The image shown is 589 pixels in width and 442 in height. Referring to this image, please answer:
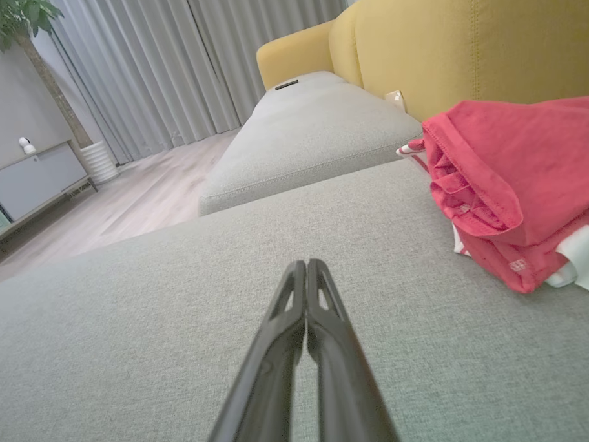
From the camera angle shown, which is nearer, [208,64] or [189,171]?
[189,171]

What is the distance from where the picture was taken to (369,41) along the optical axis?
1.224 m

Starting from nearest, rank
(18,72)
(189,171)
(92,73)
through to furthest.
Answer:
(189,171)
(18,72)
(92,73)

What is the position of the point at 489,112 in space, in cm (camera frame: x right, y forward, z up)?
(13.9, 22.7, 7.7)

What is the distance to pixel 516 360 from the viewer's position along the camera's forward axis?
158 mm

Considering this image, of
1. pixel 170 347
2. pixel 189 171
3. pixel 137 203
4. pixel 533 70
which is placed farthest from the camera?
pixel 189 171

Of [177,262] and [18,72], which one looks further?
[18,72]

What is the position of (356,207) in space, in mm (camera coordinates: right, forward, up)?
(66, 341, 15)

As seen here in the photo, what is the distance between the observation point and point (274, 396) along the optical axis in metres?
0.061

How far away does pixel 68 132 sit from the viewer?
3.359 m

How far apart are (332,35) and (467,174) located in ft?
8.267

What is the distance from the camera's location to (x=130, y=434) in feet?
0.620

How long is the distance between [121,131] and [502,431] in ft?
14.627

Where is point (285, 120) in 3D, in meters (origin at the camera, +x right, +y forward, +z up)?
(-0.027, 0.996, 0.306)

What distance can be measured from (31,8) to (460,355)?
376.4cm

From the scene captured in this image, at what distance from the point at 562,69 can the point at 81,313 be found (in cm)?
77.6

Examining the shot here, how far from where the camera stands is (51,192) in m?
2.474

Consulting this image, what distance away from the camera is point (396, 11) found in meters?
0.823

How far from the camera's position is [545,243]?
189 mm

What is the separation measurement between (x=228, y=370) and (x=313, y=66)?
286.6 cm

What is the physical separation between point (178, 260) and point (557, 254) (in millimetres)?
337

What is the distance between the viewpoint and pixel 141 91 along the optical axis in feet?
12.039

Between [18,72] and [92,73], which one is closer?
[18,72]
